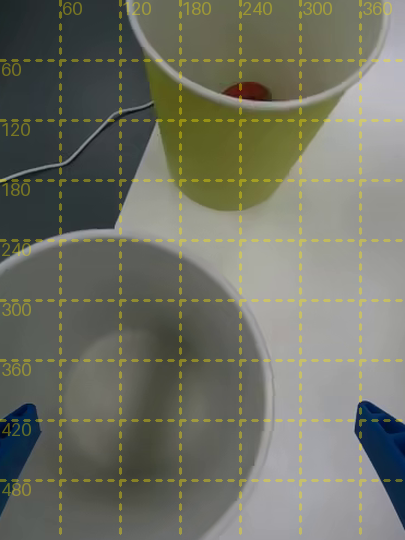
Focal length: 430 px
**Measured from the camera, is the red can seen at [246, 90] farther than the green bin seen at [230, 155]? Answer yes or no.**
yes

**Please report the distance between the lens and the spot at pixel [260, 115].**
I'd say 325 millimetres.

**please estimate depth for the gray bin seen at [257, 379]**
273 millimetres.

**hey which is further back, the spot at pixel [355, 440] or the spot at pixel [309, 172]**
The spot at pixel [309, 172] is farther.

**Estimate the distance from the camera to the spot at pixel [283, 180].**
I'd estimate 532 millimetres.

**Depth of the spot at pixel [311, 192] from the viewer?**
The camera is 566 millimetres from the spot at pixel [311, 192].

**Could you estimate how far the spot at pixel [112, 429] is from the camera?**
The camera is 448 millimetres from the spot at pixel [112, 429].

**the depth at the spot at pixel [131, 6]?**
Around 329 millimetres.

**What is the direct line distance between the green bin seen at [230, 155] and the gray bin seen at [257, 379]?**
I get 211 millimetres.

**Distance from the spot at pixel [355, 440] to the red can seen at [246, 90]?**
~425 millimetres

